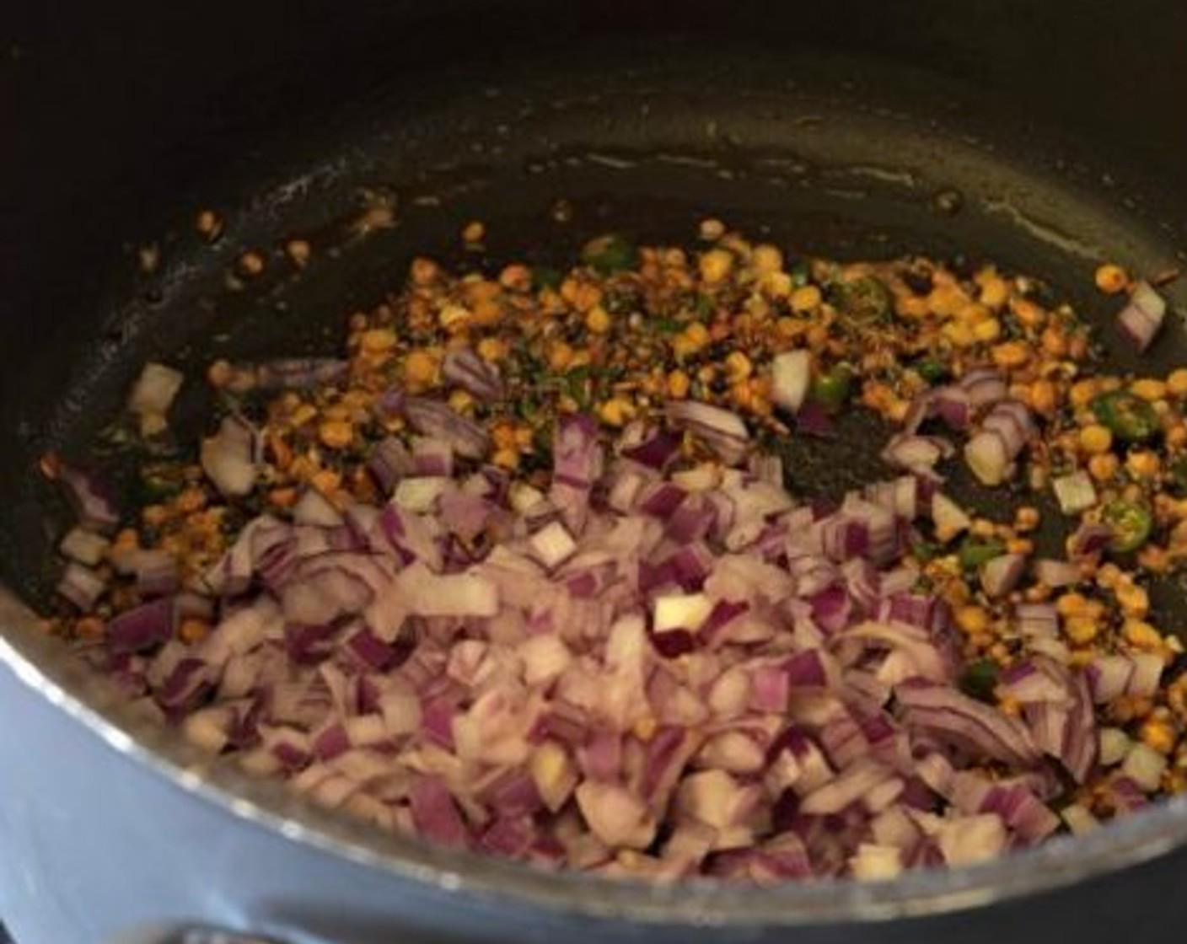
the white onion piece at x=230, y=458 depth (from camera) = 542 mm
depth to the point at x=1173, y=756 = 511 mm
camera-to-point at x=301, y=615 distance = 510 mm
